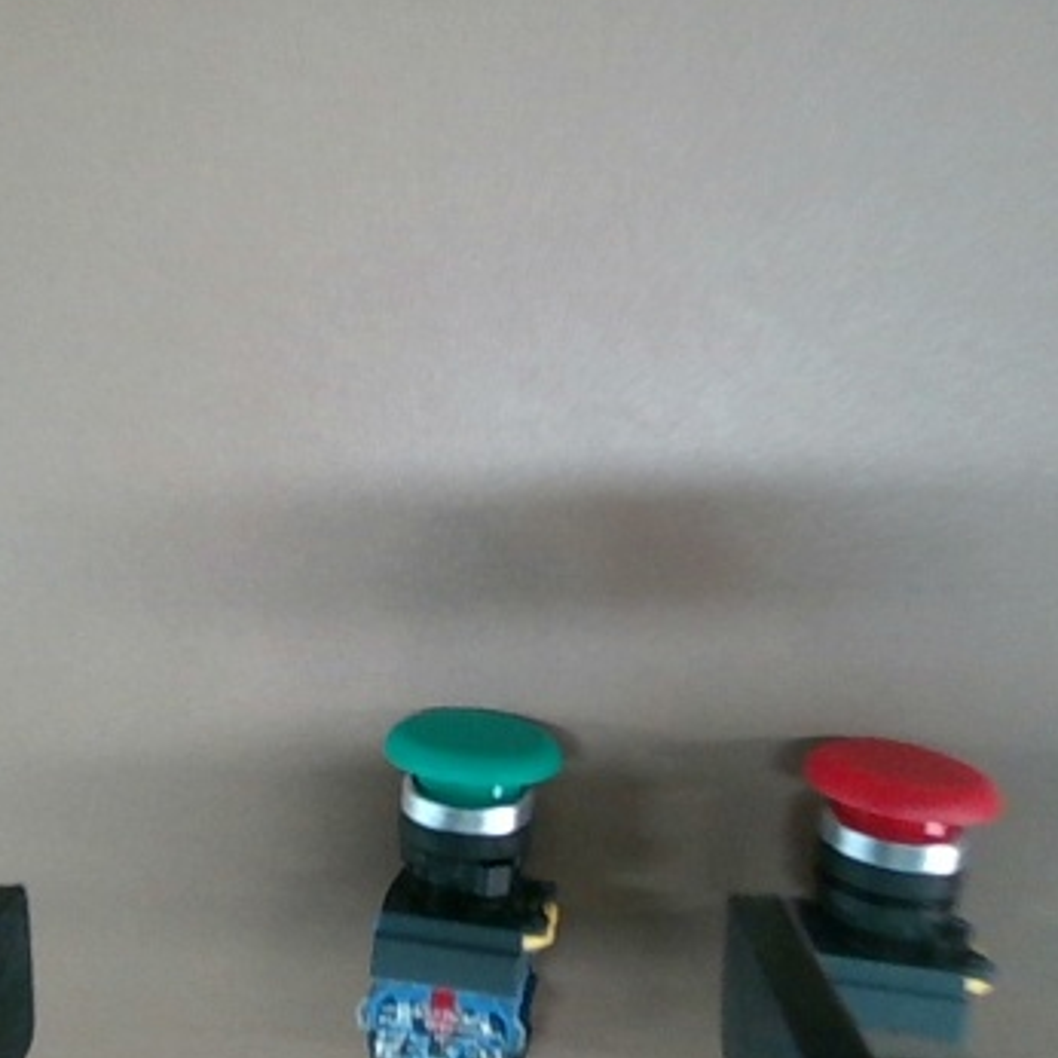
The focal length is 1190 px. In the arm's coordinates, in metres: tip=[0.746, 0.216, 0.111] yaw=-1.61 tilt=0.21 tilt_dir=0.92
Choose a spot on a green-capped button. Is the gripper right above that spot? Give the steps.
Green-capped button: pixel (472, 894)
Where the gripper would land: (480, 783)
Error right in the picture ≈ -0.004 m
Error up in the picture ≈ -0.026 m
Picture right, in the arm's axes = (cos(yaw), sin(yaw)) = (cos(-1.61), sin(-1.61)) = (-0.039, -0.999)
Picture up, in the arm's axes = (-sin(yaw), cos(yaw)) = (0.999, -0.039)
Move = error right × picture right + error up × picture up = -0.004 × (-0.039, -0.999) + (-0.026) × (0.999, -0.039) = (-0.026, 0.005) m
Goal = tip + move = (0.746, 0.216) + (-0.026, 0.005) = (0.720, 0.221) m
Length of the move = √((-0.026)² + 0.005²) = 0.026 m
Lined up (within 0.02 m)? 0.026 ≥ 0.02, so no
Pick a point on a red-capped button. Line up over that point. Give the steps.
Red-capped button: pixel (897, 863)
Where the gripper would land: (480, 783)
Error right in the picture ≈ 0.084 m
Error up in the picture ≈ -0.015 m
Picture right, in the arm's axes = (cos(yaw), sin(yaw)) = (cos(-1.61), sin(-1.61)) = (-0.039, -0.999)
Picture up, in the arm's axes = (-sin(yaw), cos(yaw)) = (0.999, -0.039)
Move = error right × picture right + error up × picture up = 0.084 × (-0.039, -0.999) + (-0.015) × (0.999, -0.039) = (-0.018, -0.083) m
Goal = tip + move = (0.746, 0.216) + (-0.018, -0.083) = (0.728, 0.133) m
Length of the move = √((-0.018)² + (-0.083)²) = 0.085 m
Already lined up (within 0.02 m)? 0.085 ≥ 0.02, so no
